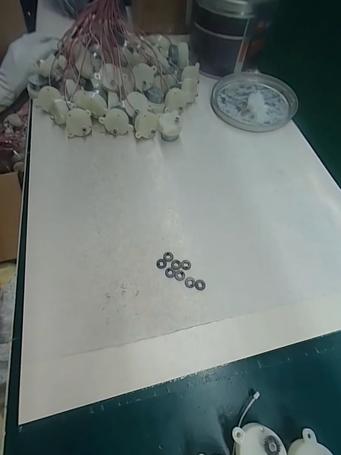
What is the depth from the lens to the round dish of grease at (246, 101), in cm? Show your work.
Opposite edges: (210, 101), (298, 101)
Real span parallel to the image plane ≈ 14.0 cm
Span in pixels = 298 - 210 = 88 px
Focal length ≈ 230 px
Distance = focal length * real span / span in pixels = 230 * 14.0 / 88 = 36.6 cm
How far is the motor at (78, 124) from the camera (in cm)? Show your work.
Opposite edges: (78, 108), (78, 136)
Real span parallel to the image plane ≈ 3.9 cm
Span in pixels = 136 - 108 = 28 px
Distance = focal length * real span / span in pixels = 230 * 3.9 / 28 = 32.0 cm
